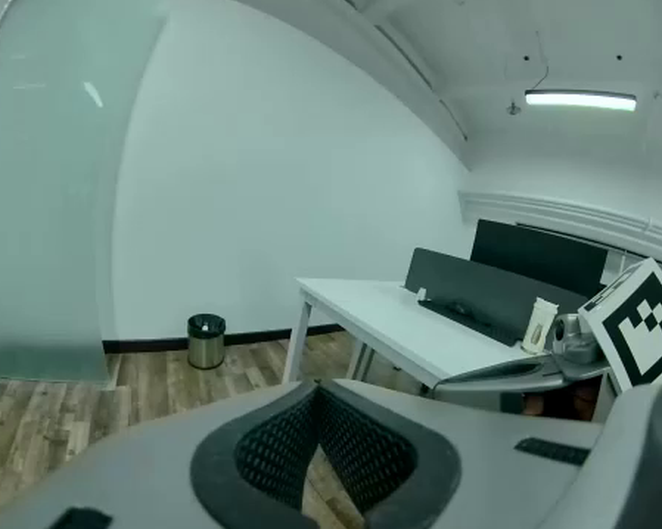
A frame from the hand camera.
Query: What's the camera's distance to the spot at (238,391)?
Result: about 112.2 centimetres
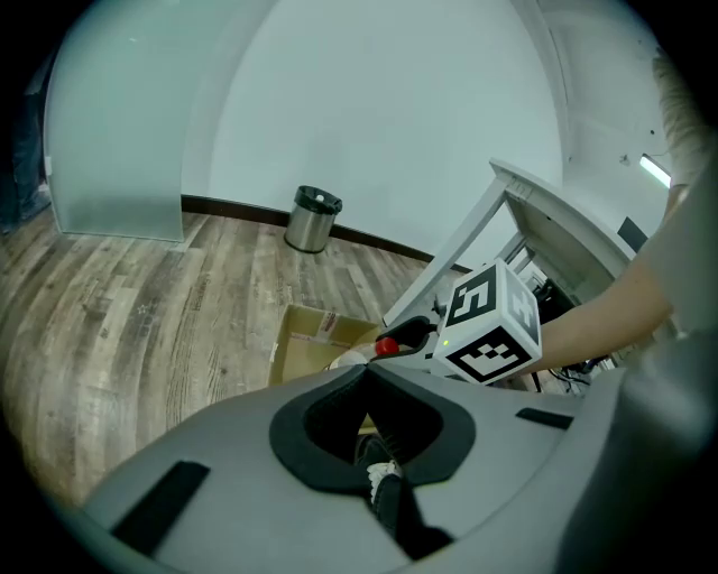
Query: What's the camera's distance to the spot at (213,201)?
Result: about 67.8 centimetres
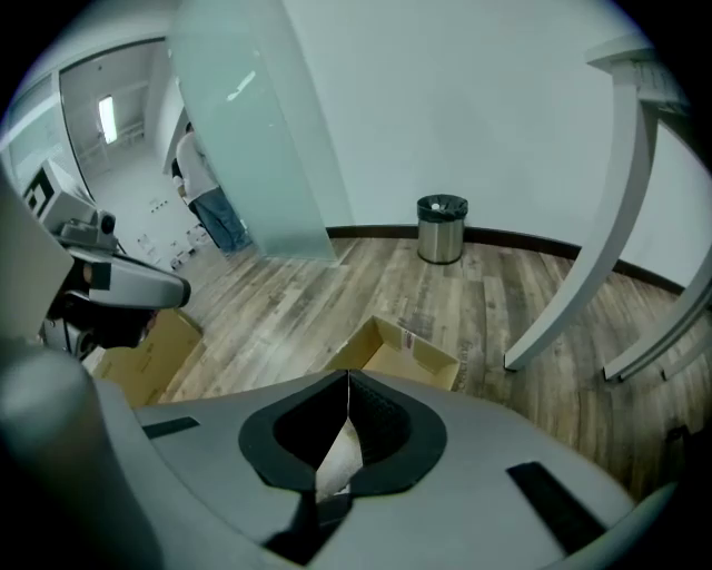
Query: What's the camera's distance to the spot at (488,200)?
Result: about 68.4 centimetres
